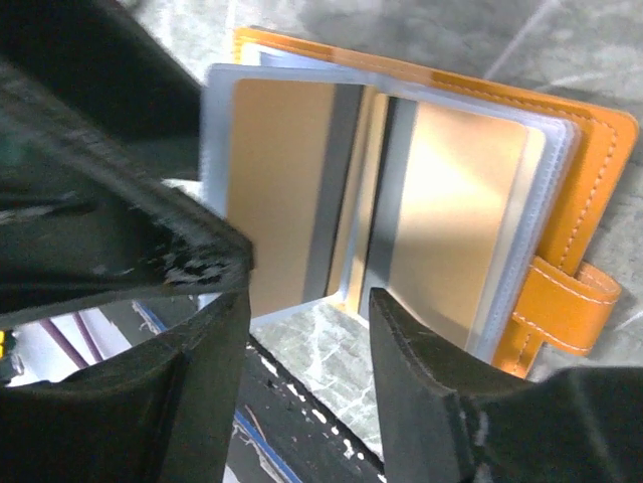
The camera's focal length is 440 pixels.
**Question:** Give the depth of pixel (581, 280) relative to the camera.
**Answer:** about 12.0 cm

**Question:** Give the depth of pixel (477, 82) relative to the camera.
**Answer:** about 12.4 cm

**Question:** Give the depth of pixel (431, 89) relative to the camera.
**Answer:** about 13.1 cm

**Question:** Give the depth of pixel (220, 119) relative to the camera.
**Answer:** about 11.8 cm

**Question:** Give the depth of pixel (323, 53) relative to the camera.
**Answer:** about 16.1 cm

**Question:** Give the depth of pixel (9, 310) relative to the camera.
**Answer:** about 8.6 cm

